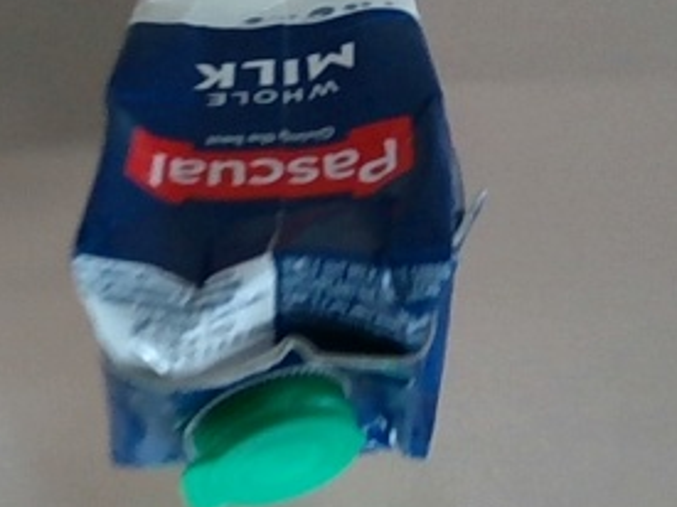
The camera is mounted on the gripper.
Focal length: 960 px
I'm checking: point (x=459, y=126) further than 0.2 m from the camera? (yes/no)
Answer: Yes.
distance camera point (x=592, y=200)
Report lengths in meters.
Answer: 0.402 m.
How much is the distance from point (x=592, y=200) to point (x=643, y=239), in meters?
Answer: 0.032 m.
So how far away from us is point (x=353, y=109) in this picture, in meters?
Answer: 0.192 m.
